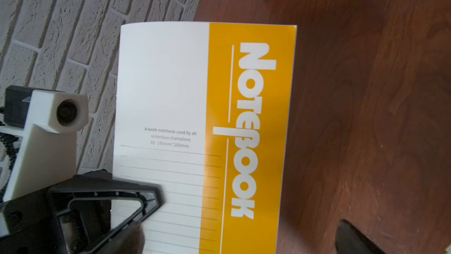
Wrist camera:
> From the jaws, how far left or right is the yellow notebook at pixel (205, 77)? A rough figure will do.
Around 3 centimetres to the left.
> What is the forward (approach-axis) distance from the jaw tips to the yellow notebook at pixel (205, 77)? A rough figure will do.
Roughly 8 centimetres ahead of the tips.
